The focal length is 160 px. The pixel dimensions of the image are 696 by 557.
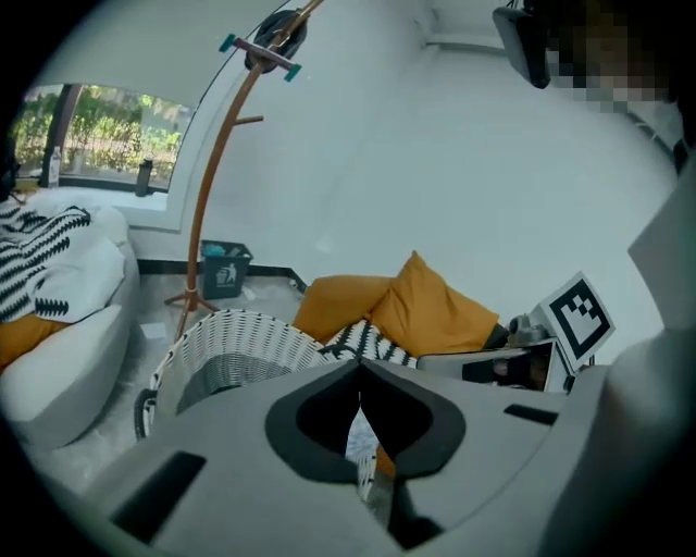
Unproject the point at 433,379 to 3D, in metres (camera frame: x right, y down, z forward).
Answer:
(0.042, 0.052, 0.071)

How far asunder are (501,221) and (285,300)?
136.5 centimetres

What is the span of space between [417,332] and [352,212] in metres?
0.873

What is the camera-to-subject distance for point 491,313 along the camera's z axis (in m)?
0.596

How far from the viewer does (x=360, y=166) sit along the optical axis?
107.1 centimetres

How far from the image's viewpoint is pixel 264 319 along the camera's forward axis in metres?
0.378

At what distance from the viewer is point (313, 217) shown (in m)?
1.149

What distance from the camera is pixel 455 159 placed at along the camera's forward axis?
754 millimetres

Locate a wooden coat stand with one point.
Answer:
(206,182)

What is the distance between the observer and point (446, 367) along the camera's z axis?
0.427 feet

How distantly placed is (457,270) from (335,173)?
3.314ft

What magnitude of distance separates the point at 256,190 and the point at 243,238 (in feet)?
0.990

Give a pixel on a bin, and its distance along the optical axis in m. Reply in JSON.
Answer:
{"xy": [223, 268], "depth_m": 0.716}

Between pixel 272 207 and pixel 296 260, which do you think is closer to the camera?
pixel 272 207

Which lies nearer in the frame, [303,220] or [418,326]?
[418,326]

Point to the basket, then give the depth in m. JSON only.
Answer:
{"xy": [235, 339], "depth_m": 0.366}

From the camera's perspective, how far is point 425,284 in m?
0.613

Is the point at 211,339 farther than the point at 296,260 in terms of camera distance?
No

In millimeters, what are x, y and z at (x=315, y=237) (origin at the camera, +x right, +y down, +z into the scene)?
(-274, -311, 1244)

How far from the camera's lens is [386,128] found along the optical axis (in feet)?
3.160
